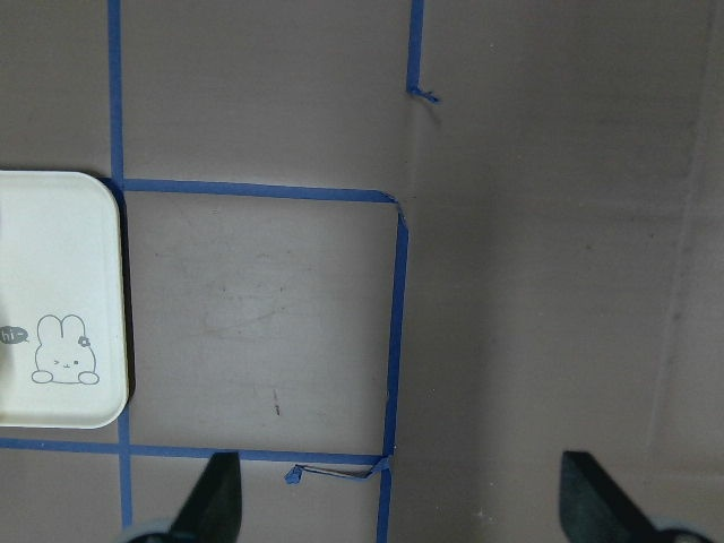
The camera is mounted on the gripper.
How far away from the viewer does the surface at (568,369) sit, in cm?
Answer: About 46.4 cm from the camera.
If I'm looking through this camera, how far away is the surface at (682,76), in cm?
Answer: Somewhere near 42.2 cm.
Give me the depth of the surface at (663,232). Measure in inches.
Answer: Its depth is about 17.5 in.
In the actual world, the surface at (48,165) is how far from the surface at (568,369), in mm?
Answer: Estimated: 475 mm.
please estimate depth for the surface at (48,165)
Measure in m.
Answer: I'd estimate 0.429 m.
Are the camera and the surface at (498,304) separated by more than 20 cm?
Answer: Yes.
